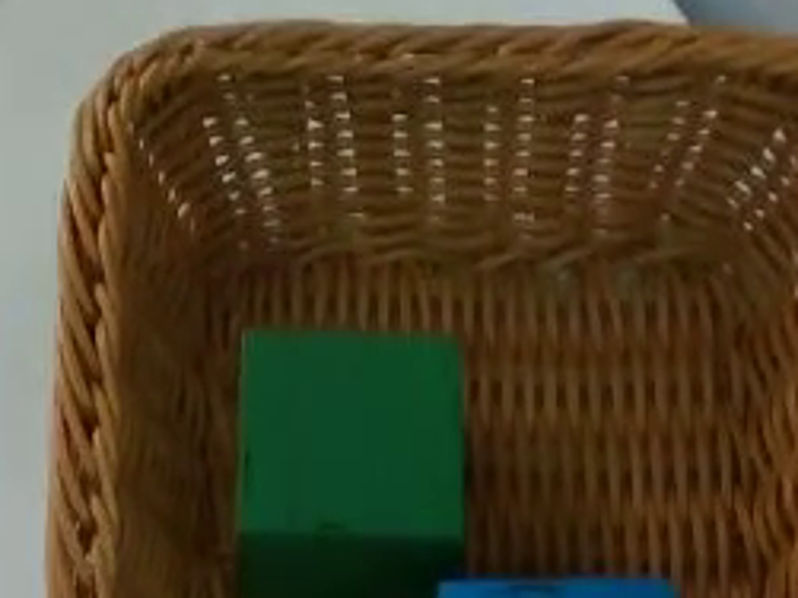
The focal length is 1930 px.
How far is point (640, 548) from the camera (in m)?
0.465
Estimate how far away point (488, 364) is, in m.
0.487
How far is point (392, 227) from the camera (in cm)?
49.3
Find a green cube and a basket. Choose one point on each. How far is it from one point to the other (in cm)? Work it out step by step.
Green cube: pixel (348, 415), depth ~ 42.1 cm
Basket: pixel (666, 230), depth ~ 49.3 cm
Gap across the image ~ 9.7 cm
Depth gap = 49.3 - 42.1 = 7.2 cm
Distance = sqrt(gap across the image**2 + depth gap**2) = sqrt(9.7**2 + 7.2**2) = 12.1 cm
